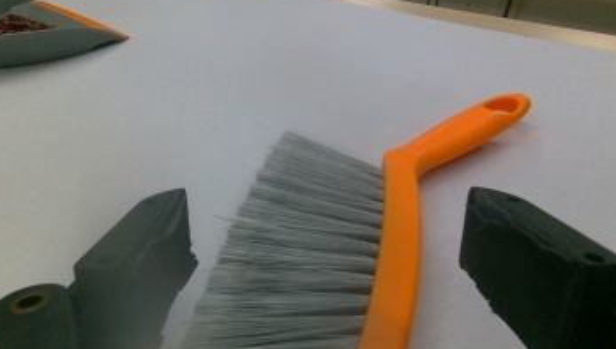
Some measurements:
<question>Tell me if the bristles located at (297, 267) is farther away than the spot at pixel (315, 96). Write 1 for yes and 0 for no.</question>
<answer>0</answer>
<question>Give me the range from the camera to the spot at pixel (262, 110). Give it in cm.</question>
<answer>25.6 cm</answer>
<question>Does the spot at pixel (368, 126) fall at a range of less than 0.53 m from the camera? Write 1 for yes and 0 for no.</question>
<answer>1</answer>
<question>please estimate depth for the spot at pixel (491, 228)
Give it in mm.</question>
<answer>85 mm</answer>
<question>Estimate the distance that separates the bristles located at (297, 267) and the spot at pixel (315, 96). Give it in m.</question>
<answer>0.143 m</answer>
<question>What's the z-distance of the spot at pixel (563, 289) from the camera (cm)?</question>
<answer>6.8 cm</answer>
